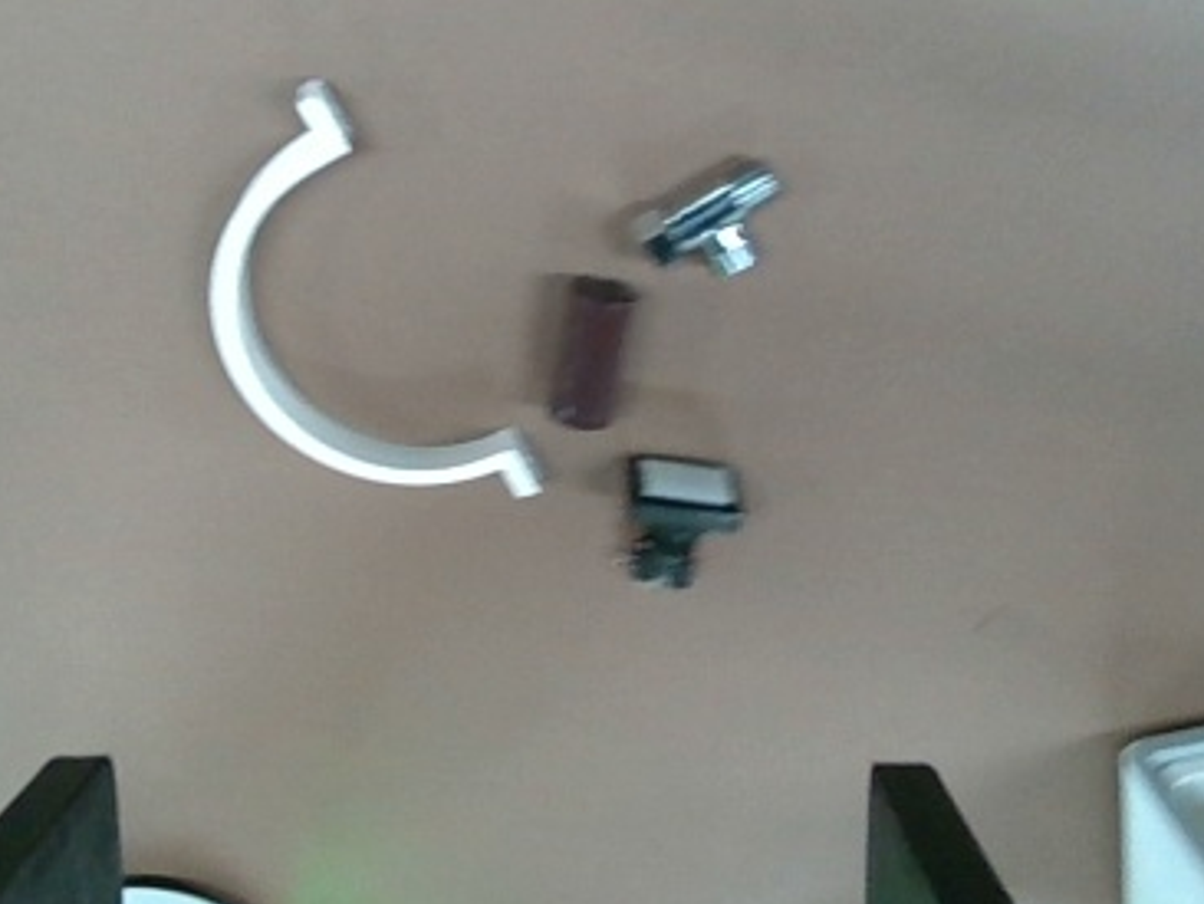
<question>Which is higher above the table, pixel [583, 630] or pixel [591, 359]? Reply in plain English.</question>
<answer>The one that's higher is pixel [591, 359].</answer>
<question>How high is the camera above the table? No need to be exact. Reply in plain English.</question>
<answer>The lens's height over the table is 0.51 m.</answer>
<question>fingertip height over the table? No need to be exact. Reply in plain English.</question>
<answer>To bring its tips level with the table, the hand must descend 0.39 m.</answer>
